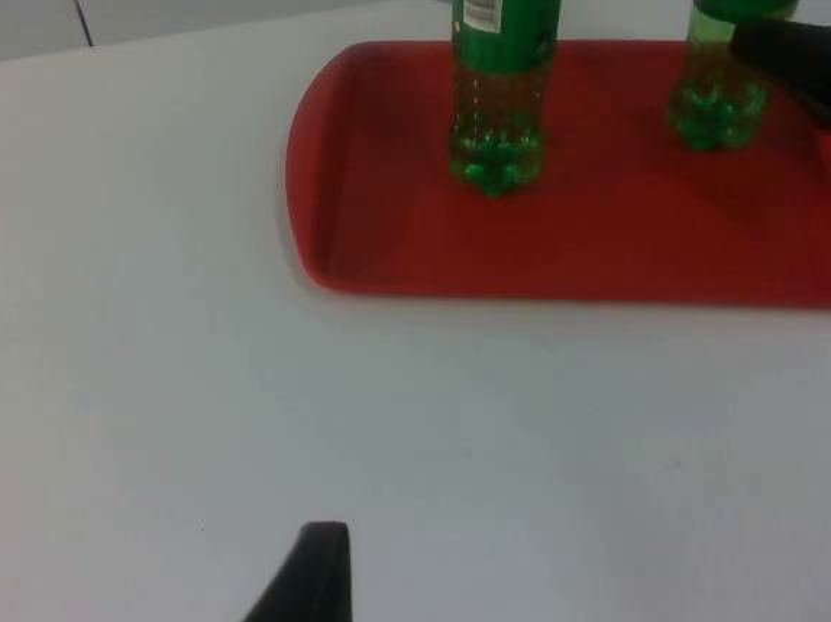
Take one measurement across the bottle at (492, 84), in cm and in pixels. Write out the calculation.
Physical size ≈ 5.4 cm
Edges: (454, 84), (546, 85)
Size in the image = √((546 - 454)² + (85 - 84)²) = 92 px
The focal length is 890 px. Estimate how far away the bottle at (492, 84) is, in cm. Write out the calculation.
Distance from the camera = focal length × physical size / size in the image = 890 × 5.4 / 92 = 52.2 cm
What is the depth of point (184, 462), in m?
0.461
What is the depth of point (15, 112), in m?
0.663
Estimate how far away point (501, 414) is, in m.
0.472
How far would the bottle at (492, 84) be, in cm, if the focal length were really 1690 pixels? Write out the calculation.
Distance from the camera = focal length × physical size / size in the image = 1690 × 5.4 / 92 = 99.2 cm
